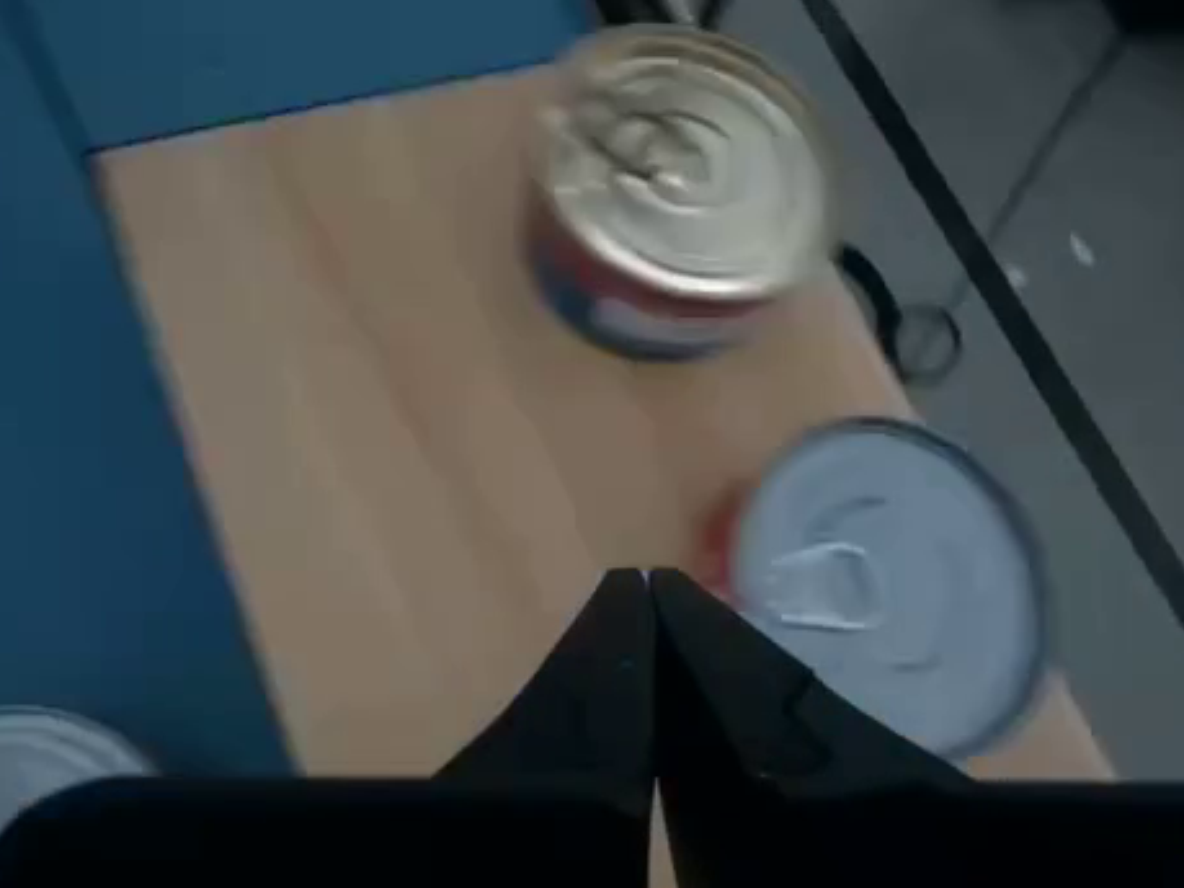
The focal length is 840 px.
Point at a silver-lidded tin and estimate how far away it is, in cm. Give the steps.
Location: (684, 210)
Opposite edges: (532, 192), (831, 192)
Apparent size = 831 − 532 = 299 px
Actual size ≈ 8.2 cm
Distance = focal length × actual size / apparent size = 840 × 8.2 / 299 = 23.0 cm
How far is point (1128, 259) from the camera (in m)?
1.533
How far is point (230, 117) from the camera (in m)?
0.296
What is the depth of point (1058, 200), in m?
1.556
